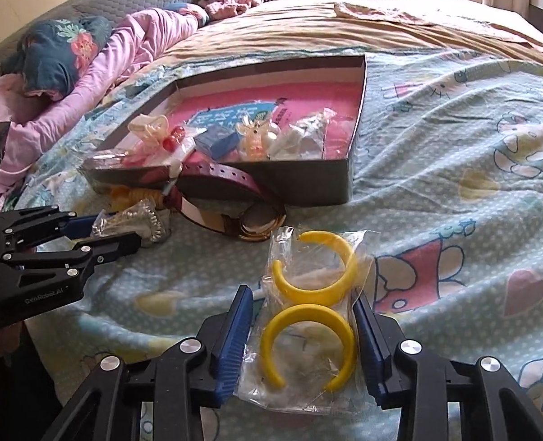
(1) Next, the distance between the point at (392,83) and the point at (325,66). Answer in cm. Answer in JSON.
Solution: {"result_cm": 8.7}
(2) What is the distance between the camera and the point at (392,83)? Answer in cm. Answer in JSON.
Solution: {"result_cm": 29.0}
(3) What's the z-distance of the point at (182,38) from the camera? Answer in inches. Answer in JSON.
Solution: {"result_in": 40.3}
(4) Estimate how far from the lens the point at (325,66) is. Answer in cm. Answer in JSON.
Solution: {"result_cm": 31.2}
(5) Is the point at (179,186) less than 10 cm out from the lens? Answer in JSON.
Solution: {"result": false}
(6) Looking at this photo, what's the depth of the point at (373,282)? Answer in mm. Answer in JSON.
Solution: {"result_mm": 134}
